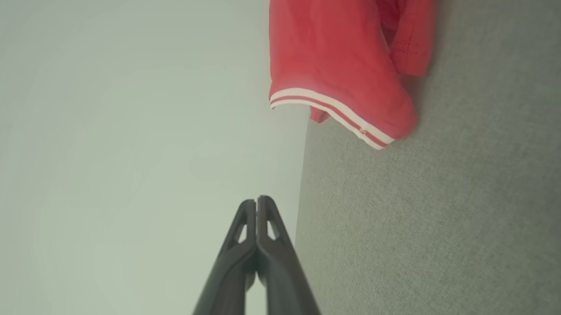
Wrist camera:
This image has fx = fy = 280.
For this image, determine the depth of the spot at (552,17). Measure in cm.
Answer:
11.9
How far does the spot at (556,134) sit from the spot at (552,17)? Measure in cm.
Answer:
4.7
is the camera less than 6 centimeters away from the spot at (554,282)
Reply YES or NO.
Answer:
NO
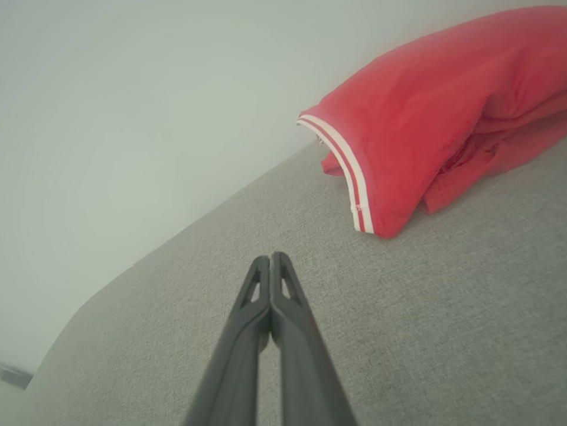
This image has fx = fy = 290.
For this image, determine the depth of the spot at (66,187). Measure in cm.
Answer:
69.3
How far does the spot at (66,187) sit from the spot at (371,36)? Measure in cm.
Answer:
75.3
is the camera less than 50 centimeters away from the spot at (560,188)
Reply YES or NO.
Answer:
YES
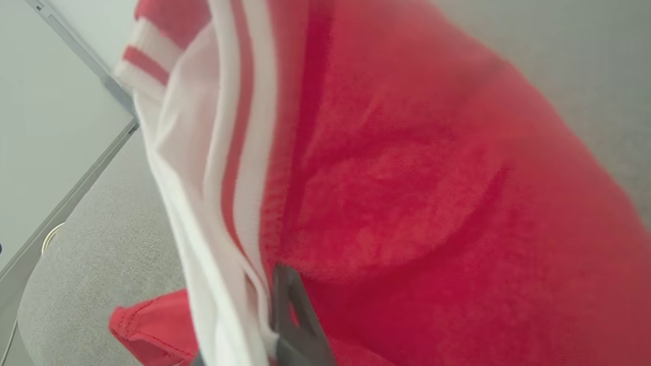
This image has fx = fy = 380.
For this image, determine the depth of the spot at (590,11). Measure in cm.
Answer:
28.6
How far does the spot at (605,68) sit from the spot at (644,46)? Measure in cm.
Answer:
2.3
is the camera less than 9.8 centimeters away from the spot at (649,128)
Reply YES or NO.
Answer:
NO
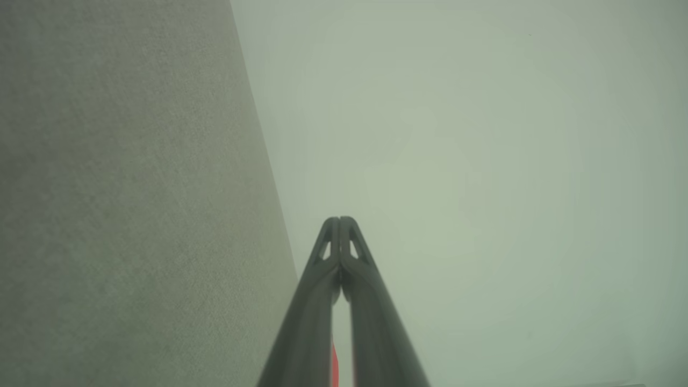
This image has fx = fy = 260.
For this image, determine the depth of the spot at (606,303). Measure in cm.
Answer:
71.2
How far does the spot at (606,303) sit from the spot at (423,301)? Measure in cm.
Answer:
52.9
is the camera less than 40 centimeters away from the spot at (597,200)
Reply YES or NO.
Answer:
NO
